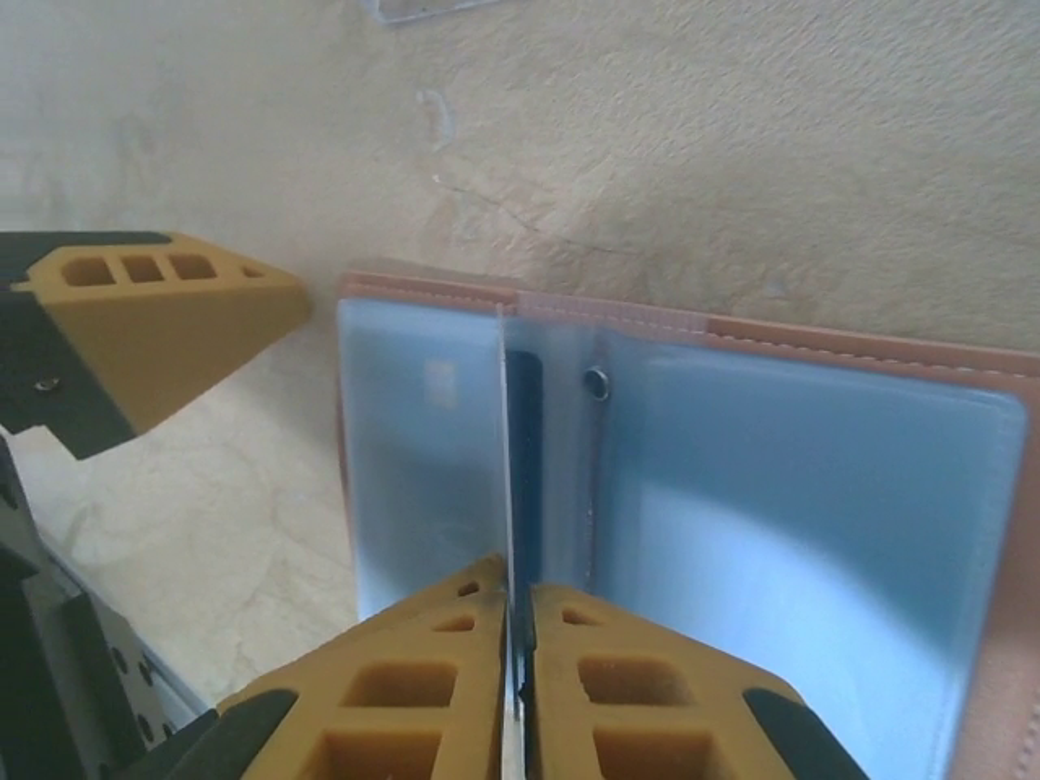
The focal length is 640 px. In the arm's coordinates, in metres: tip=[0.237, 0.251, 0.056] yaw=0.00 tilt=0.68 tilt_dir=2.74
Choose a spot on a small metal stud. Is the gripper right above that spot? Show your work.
Small metal stud: at (600, 385)
Where the gripper would land: (647, 522)
Gap right in the image ≈ -0.011 m
Gap up in the image ≈ 0.026 m
Image right, in the arm's axes = (cos(yaw), sin(yaw)) = (cos(0.00), sin(0.00)) = (1.000, 0.000)
Image up, in the arm's axes = (-sin(yaw), cos(yaw)) = (0.000, 1.000)
Move = gap right × image right + gap up × image up = -0.011 × (1.000, 0.000) + 0.026 × (0.000, 1.000) = (-0.011, 0.026) m
Target = tip + move = (0.237, 0.251) + (-0.011, 0.026) = (0.226, 0.277) m
Distance to move = √((-0.011)² + 0.026²) = 0.028 m
Lined up (within 0.02 m)? 0.028 ≥ 0.02, so no
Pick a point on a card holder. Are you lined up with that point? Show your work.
Card holder: at (780, 340)
Where the gripper would land: (647, 522)
Gap right in the image ≈ 0.021 m
Gap up in the image ≈ 0.038 m
Image right, in the arm's axes = (cos(yaw), sin(yaw)) = (cos(0.00), sin(0.00)) = (1.000, 0.000)
Image up, in the arm's axes = (-sin(yaw), cos(yaw)) = (0.000, 1.000)
Move = gap right × image right + gap up × image up = 0.021 × (1.000, 0.000) + 0.038 × (0.000, 1.000) = (0.021, 0.038) m
Target = tip + move = (0.237, 0.251) + (0.021, 0.038) = (0.258, 0.289) m
Distance to move = √(0.021² + 0.038²) = 0.043 m
Lined up (within 0.02 m)? 0.043 ≥ 0.02, so no
